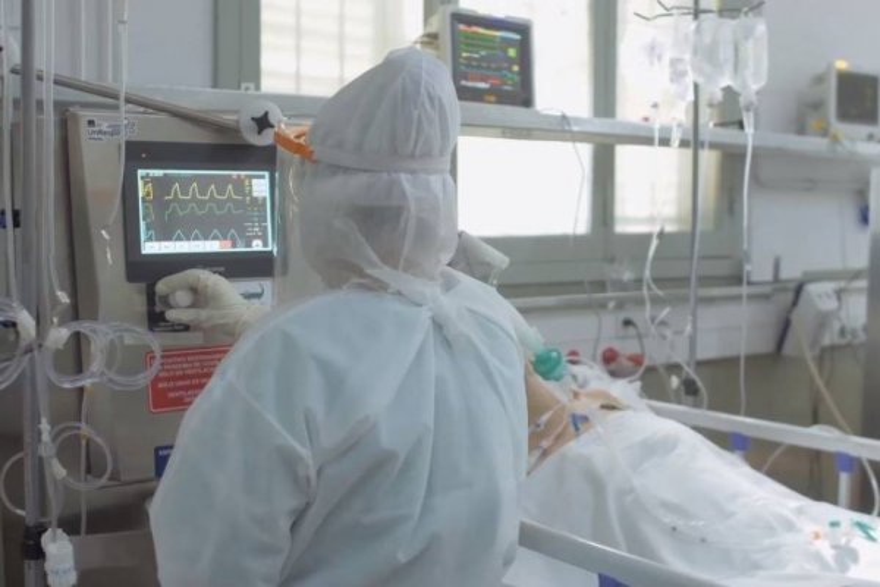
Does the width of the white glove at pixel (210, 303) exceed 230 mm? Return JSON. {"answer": false}
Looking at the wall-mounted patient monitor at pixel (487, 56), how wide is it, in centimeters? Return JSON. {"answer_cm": 30.1}
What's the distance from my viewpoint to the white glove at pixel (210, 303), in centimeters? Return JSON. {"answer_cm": 254.9}
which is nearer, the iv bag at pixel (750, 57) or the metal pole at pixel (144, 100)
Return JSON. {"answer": "metal pole"}
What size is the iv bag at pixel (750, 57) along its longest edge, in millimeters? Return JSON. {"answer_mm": 222}
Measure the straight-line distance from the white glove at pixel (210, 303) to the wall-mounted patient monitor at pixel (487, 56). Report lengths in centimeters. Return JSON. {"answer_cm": 105.6}
